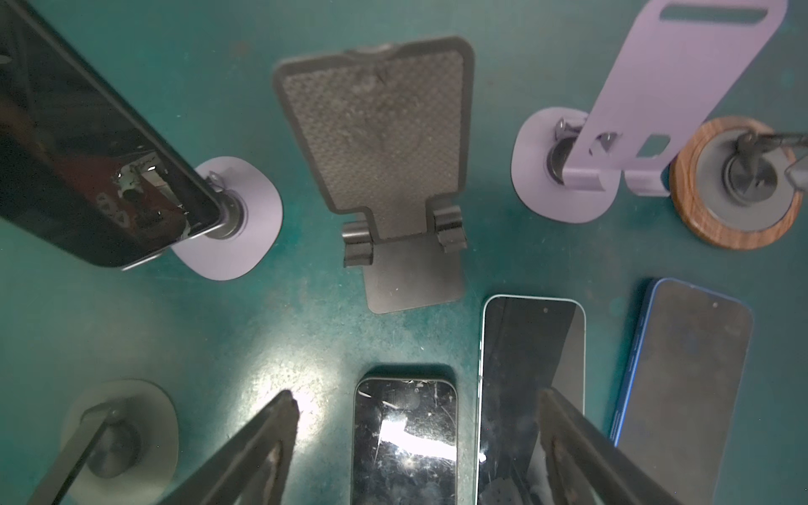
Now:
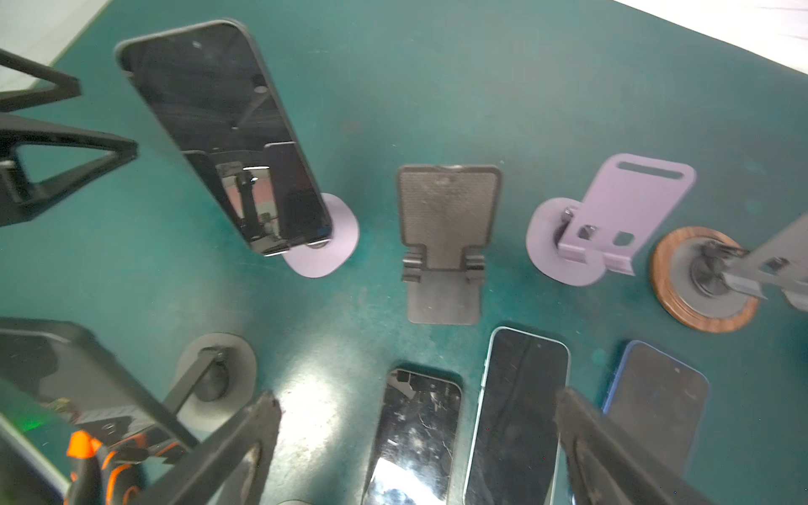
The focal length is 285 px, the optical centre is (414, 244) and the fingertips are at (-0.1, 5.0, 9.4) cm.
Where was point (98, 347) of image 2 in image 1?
out of view
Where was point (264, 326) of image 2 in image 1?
[174, 358]
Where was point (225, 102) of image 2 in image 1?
out of view
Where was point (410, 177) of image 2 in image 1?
[301, 86]
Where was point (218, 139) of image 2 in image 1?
out of view
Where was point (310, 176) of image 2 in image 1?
[150, 135]
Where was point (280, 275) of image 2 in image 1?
[182, 285]
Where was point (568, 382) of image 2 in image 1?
[585, 347]
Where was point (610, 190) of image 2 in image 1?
[644, 62]
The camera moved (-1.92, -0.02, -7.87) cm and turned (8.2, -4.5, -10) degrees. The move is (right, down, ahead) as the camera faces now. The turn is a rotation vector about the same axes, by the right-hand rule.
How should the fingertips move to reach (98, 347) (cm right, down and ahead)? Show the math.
Match in image 1: out of view, so can't triangulate
Depth by eye ≈ 14.9 cm
Right of the camera ≈ -16.7 cm
Down from the camera ≈ 5.1 cm
From the fingertips = (right, down, depth) - fingertips = (-16.7, 5.1, 14.9) - (-0.1, 5.0, 9.4) = (-16.6, 0.1, 5.5) cm
Would closing now pinch that exact spot? no
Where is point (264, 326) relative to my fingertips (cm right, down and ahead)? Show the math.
Match in image 1: (174, 358)
Lens distortion: small
Without the rotation = (174, 358) rotated by (-8.2, 4.5, 10) degrees = (179, 356)
Shift in x = 179 - 264 = -85 px
Pixels from centre = 179 - 414 = -235 px
Depth = (focal length × move right - pixels from centre × move ahead) / shift = (285 × (-1.92) - (-235) × (-7.87)) / (-85) = (-547.2 - 1849.45) / (-85) = -2396.65 / (-85) = 28.2 cm
Right of the camera ≈ -15.0 cm
Down from the camera ≈ 7.6 cm
From the fingertips = (right, down, depth) - fingertips = (-15.0, 7.6, 28.2) - (-0.1, 5.0, 9.4) = (-14.9, 2.6, 18.8) cm
Would closing now pinch that exact spot? no
